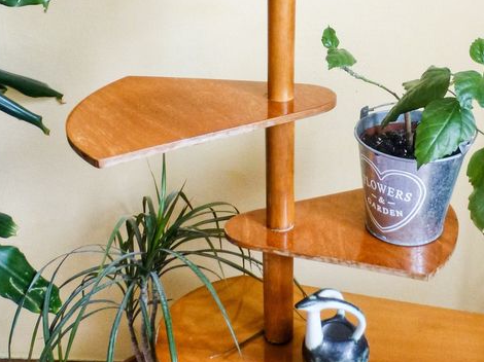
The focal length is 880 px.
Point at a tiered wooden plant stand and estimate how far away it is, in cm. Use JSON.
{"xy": [335, 232], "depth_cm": 108.2}
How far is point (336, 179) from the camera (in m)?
1.366
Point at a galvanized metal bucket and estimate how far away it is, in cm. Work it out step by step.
Location: (404, 187)
Opposite edges: (367, 106), (426, 242)
Span in pixels = sqrt((426 - 367)^2 + (242 - 106)^2) = 148 px
Real span ≈ 17.3 cm
Depth = focal length * real span / span in pixels = 880 * 17.3 / 148 = 102.9 cm
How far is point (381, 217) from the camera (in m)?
1.048
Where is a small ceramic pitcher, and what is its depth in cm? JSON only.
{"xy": [333, 339], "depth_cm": 107.1}
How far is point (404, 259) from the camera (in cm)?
102.8
